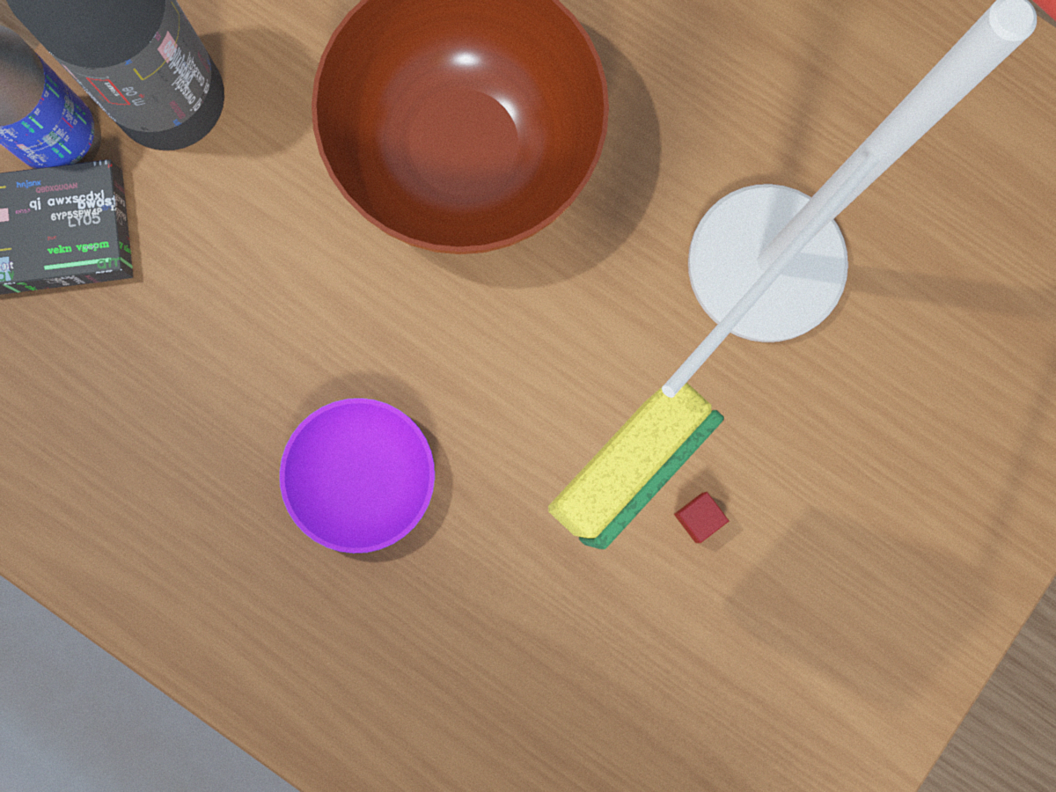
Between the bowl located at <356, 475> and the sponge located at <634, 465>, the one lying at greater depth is the bowl.
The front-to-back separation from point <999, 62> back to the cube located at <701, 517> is 34.0cm.
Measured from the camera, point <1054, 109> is 85.3cm away.
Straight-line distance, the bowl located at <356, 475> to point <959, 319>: 41.2cm.
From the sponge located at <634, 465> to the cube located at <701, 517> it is 30.2cm.
